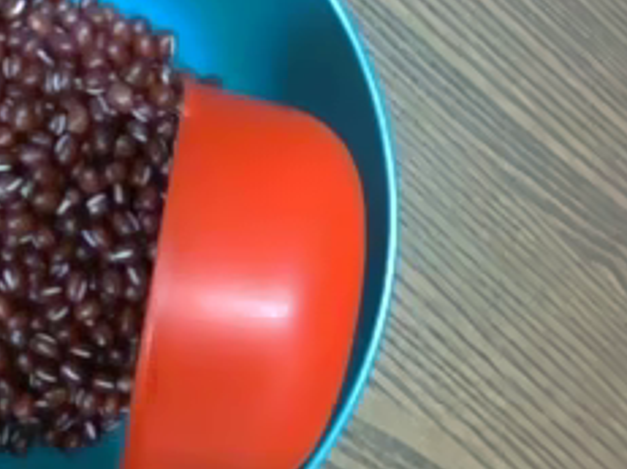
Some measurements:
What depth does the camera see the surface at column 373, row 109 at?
17.9cm
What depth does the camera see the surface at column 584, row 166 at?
31.3cm
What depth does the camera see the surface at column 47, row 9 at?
20.9cm
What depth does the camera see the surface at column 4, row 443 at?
21.1cm
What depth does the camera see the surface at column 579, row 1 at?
31.2cm
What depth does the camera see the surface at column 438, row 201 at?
29.8cm
